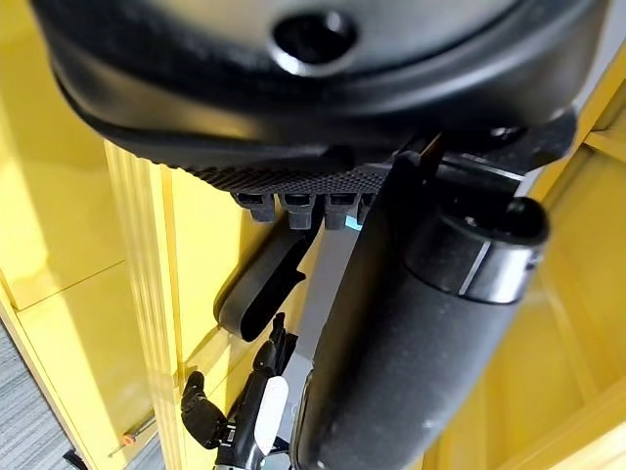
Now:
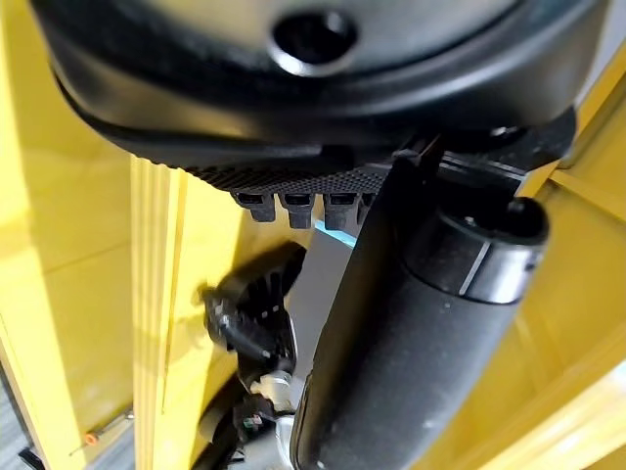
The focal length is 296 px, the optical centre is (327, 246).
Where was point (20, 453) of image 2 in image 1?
[64, 456]
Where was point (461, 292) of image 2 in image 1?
on the gripper
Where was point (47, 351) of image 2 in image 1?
[75, 362]
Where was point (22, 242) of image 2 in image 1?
[35, 261]
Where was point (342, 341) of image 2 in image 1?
on the gripper
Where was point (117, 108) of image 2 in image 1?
on the gripper
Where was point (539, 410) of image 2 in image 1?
[586, 427]
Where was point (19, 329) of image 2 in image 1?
[44, 344]
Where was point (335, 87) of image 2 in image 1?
on the gripper
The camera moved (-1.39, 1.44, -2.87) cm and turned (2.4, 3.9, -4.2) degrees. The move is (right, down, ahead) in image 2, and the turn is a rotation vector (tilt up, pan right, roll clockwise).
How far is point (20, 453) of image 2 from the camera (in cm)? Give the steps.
Match in image 1: (64, 456)
Lens distortion: too large to triangulate
Depth by eye ≈ 86.9 cm
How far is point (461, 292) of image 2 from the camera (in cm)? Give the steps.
Match in image 1: it moves with the camera, so can't triangulate
Depth by eye ≈ 5.3 cm
